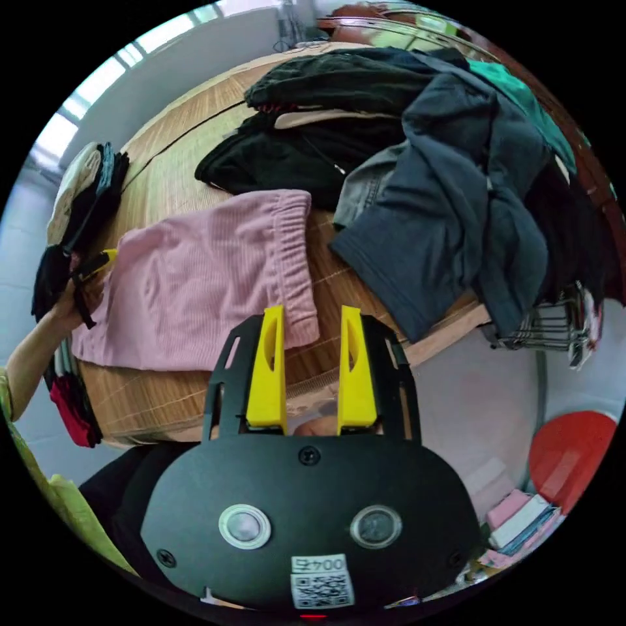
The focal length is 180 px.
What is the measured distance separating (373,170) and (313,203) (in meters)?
0.111

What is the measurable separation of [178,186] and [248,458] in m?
0.555

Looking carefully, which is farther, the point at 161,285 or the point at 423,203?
the point at 161,285

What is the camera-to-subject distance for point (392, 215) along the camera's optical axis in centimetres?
21.1

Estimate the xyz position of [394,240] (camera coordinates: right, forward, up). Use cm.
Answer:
(10.5, 21.2, 10.2)

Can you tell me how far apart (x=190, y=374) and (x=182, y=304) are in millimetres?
120

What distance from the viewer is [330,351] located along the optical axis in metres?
0.242

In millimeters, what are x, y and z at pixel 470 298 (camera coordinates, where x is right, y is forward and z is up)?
(235, 213, 31)

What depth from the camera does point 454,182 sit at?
15.2cm

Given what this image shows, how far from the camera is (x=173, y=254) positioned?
0.266 meters

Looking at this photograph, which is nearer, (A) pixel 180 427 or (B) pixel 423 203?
(B) pixel 423 203

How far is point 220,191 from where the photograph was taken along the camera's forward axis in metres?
0.287

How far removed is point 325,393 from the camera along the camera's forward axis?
0.799ft

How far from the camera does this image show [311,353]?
0.244 m

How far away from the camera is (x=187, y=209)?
0.968 feet

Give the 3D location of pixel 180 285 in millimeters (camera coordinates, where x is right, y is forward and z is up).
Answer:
(-228, 260, 57)

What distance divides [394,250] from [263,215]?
0.184 m

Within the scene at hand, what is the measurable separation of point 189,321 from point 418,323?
1.109 ft

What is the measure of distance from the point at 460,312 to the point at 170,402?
525 millimetres

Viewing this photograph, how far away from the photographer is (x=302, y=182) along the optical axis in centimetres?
24.4
